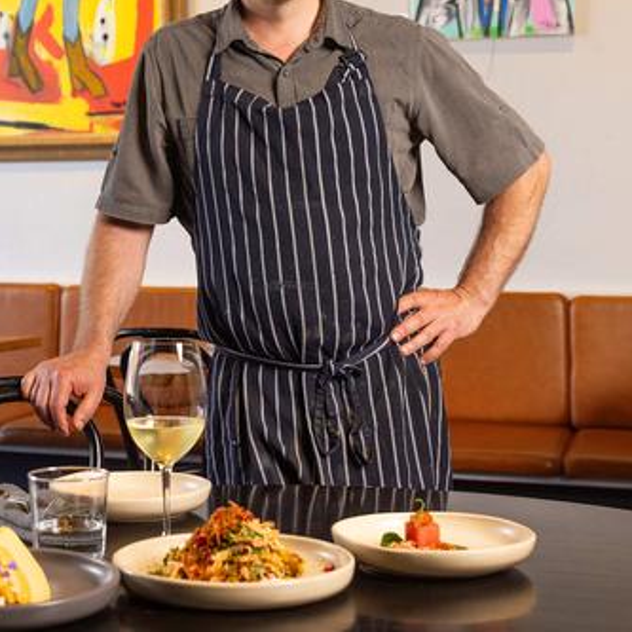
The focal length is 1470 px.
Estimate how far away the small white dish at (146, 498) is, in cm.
163.9
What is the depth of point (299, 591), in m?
1.222
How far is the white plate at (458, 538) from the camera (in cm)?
136.0
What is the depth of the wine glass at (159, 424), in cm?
135.7
